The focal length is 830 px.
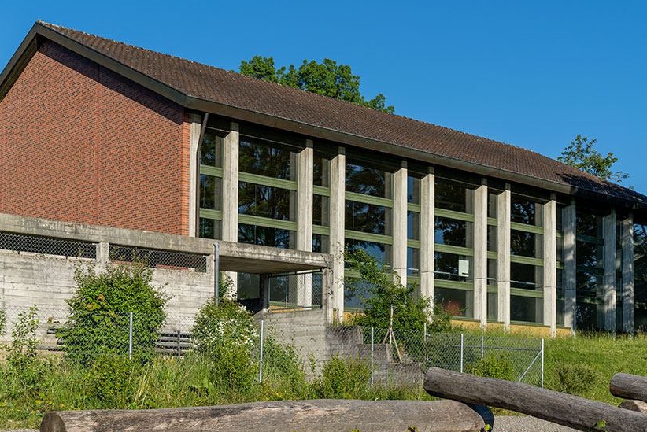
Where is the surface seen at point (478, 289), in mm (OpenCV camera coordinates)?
(6767, 3188, 36380)

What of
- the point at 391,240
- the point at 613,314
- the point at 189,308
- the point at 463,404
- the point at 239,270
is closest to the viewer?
the point at 463,404

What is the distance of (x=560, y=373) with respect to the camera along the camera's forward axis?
21002 millimetres

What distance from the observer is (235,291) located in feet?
88.8

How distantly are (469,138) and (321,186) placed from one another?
489 inches

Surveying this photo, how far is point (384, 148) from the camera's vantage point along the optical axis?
32.2 metres

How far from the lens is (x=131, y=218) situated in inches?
1109

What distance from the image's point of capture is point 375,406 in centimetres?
1214

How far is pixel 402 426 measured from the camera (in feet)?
40.2

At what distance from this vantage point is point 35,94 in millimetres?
32097

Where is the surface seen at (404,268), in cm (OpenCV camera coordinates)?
(325, 212, 3358)

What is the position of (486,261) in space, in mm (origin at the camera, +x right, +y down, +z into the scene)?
(7202, 2014, 36862)

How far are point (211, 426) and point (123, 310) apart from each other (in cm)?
918

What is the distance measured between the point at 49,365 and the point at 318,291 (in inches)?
615

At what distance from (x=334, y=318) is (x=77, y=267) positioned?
9.55 m

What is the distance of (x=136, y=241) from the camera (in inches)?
815

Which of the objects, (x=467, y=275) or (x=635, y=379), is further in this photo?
(x=467, y=275)

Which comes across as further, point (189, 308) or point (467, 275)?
point (467, 275)

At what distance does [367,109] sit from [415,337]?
18807mm

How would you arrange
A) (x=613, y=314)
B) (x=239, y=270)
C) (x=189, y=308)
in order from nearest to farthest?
1. (x=189, y=308)
2. (x=239, y=270)
3. (x=613, y=314)

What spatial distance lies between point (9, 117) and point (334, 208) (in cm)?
1361

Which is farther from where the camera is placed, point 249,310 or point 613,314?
point 613,314

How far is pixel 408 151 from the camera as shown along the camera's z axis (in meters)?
32.9
